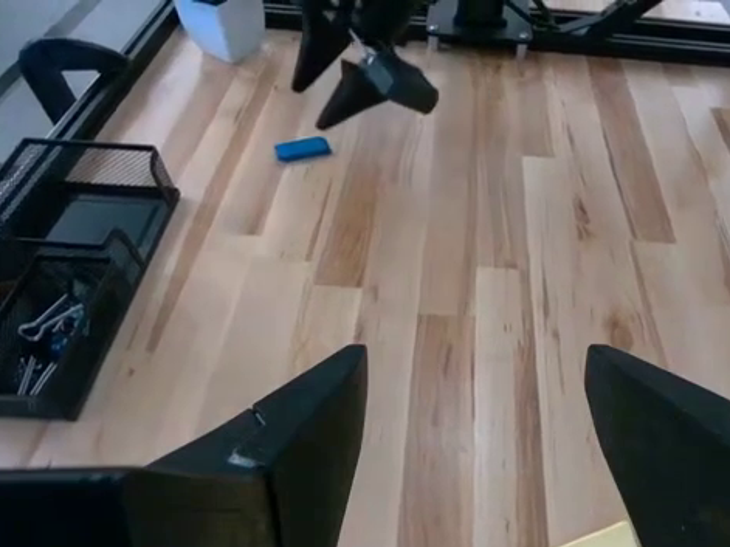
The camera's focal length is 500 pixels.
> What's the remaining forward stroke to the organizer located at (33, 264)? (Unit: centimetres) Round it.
22
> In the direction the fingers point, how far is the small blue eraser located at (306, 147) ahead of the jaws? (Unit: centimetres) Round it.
39
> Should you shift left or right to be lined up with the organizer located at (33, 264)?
left
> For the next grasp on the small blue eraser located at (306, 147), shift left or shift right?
left
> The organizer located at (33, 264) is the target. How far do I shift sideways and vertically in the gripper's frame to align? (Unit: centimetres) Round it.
28 to the left, 5 down
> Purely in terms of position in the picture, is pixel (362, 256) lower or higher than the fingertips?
higher
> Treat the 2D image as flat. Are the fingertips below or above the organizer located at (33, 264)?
below
